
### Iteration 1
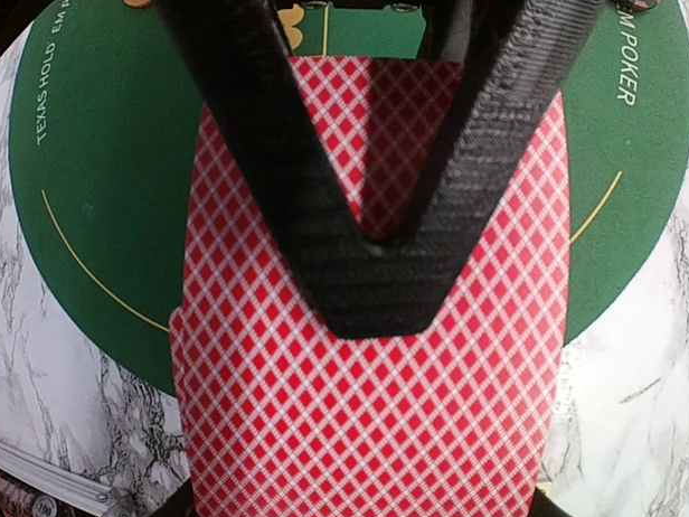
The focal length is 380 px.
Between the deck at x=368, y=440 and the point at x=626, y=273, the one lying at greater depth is the point at x=626, y=273.
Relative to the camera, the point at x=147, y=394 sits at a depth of seven inches.

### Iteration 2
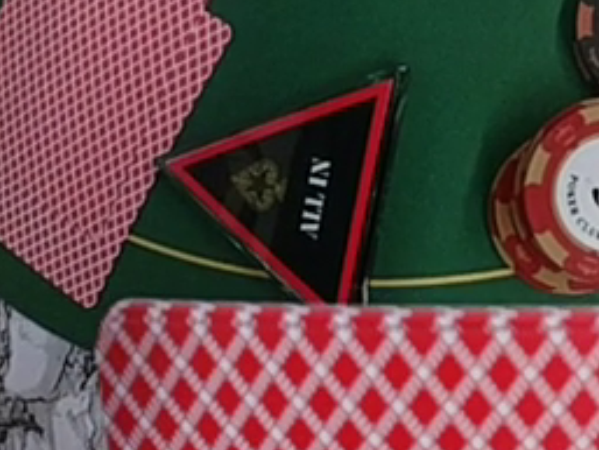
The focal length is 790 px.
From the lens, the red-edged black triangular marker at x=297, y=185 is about seven inches away.
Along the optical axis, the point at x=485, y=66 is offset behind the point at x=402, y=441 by five inches.
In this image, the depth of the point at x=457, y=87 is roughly seven inches.
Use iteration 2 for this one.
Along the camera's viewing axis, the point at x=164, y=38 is eight inches out.
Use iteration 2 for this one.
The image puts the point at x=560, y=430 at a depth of two inches.
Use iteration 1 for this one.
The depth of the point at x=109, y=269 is seven inches.
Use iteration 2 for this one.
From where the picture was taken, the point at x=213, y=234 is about eight inches away.
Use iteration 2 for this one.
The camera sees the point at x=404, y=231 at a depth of eight inches.
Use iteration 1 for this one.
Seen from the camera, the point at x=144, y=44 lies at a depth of seven inches.
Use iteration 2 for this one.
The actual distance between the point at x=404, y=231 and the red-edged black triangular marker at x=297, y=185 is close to one inch.
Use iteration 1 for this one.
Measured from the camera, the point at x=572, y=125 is six inches away.
